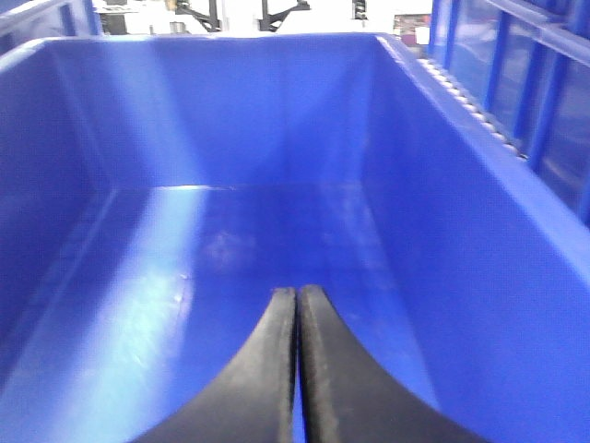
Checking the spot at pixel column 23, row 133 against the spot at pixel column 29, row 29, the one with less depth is the spot at pixel column 23, row 133.
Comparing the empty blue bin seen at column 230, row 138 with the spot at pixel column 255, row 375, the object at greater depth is the empty blue bin seen at column 230, row 138.
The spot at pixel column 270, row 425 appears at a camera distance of 61 mm.
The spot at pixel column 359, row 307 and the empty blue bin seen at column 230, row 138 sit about 239 mm from each other.
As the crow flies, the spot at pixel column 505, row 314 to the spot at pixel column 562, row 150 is 327 mm.
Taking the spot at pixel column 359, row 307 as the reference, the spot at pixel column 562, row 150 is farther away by 97 mm.
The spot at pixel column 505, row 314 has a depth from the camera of 209 mm.
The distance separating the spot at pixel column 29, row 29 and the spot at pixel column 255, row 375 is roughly 679 mm.
